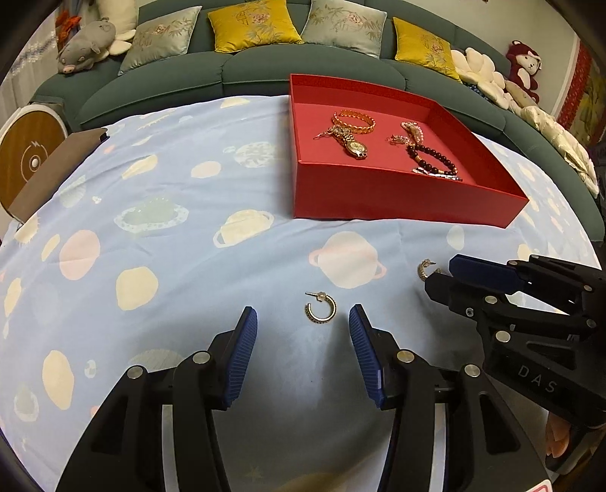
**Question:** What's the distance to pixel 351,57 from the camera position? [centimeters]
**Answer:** 69 centimeters.

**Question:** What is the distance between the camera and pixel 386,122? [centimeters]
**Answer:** 29 centimeters.

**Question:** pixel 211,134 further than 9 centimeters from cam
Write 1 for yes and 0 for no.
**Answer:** 1

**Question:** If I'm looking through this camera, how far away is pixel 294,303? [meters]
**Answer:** 0.13 meters.

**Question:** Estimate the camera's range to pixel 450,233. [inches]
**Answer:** 7 inches.

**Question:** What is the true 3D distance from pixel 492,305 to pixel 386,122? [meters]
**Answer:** 0.30 meters.

